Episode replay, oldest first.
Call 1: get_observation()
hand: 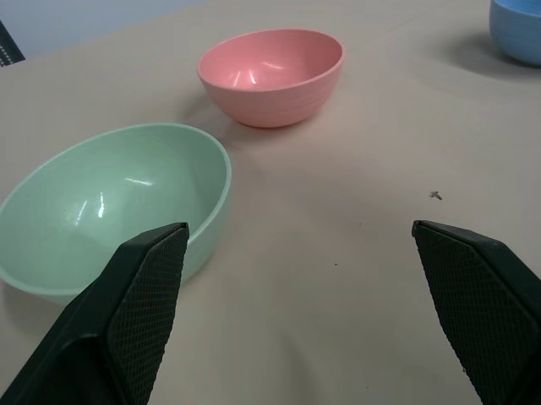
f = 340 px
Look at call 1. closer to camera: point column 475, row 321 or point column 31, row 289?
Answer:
point column 475, row 321
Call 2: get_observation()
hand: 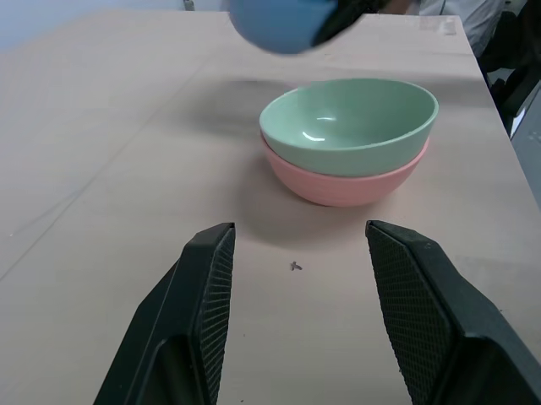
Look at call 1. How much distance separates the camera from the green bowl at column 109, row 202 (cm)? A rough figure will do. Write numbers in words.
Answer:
twenty-five centimetres
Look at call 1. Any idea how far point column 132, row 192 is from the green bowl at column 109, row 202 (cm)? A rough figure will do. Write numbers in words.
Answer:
two centimetres
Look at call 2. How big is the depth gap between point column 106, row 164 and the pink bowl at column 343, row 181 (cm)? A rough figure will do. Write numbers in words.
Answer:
eleven centimetres
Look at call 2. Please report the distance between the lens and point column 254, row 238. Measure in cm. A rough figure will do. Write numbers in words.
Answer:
twenty-six centimetres
